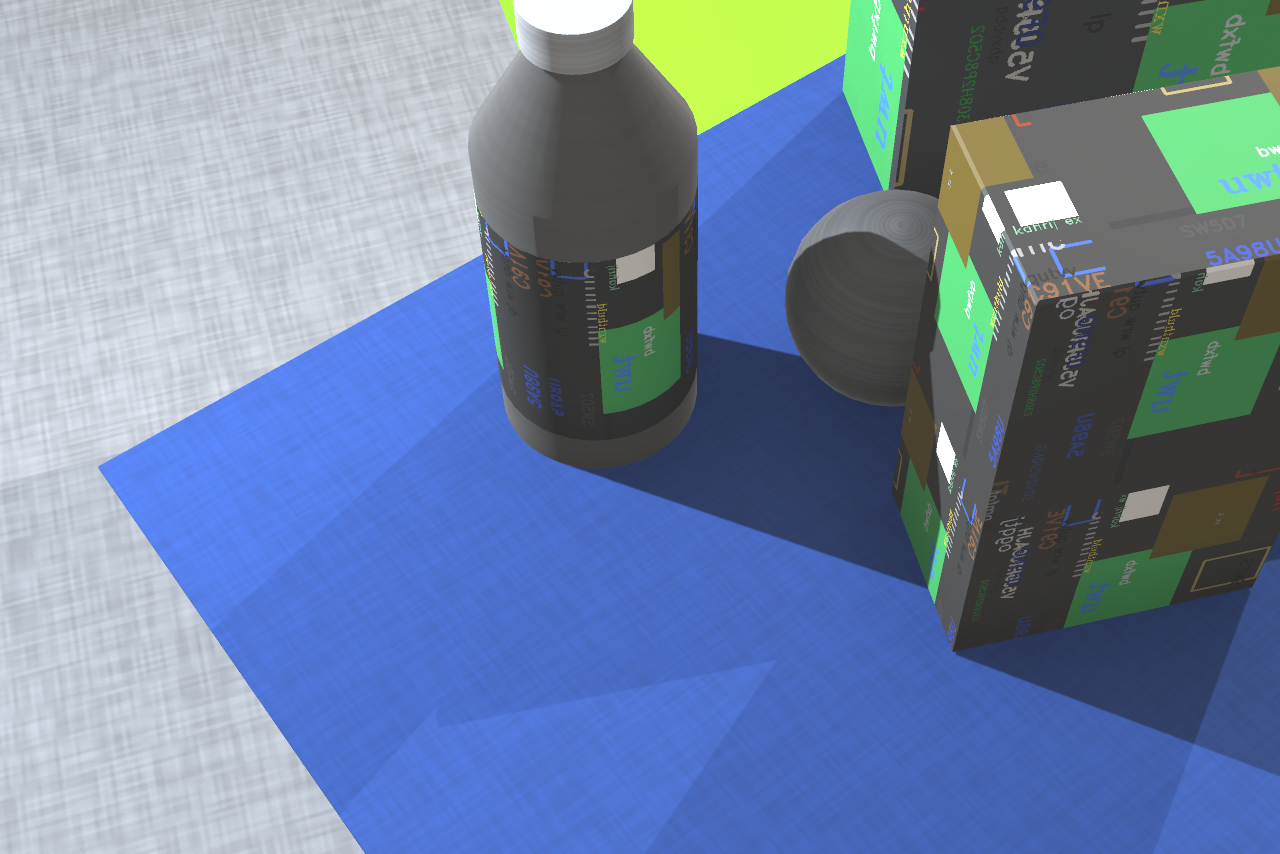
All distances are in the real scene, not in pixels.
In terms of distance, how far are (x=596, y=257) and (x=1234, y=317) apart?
0.164m

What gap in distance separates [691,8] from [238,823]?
72.3cm

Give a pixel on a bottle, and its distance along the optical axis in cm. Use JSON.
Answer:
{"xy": [589, 236], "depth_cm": 46.7}

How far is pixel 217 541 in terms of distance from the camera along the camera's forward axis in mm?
540

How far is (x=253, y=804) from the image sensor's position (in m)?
1.196

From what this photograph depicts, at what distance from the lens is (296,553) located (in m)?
0.537

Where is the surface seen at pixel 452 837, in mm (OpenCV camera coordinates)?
(-51, 112, 482)

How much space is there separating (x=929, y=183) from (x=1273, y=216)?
0.215 m

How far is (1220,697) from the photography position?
19.73 inches

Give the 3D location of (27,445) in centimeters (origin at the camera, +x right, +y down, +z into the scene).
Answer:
(-47.7, 1.4, 138.0)

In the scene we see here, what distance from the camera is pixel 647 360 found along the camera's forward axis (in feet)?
1.695

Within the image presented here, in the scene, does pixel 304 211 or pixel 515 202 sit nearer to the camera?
pixel 515 202

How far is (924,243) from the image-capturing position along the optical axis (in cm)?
51.8

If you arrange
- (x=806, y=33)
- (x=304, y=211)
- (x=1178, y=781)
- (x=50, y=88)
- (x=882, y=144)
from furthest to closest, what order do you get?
(x=50, y=88), (x=304, y=211), (x=806, y=33), (x=882, y=144), (x=1178, y=781)

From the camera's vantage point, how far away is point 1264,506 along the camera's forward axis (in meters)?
0.483

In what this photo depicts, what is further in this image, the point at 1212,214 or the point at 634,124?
the point at 634,124

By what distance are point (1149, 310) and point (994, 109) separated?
20.3 cm

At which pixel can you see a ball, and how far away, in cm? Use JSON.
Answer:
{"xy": [863, 293], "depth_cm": 51.7}

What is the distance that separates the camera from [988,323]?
0.421m
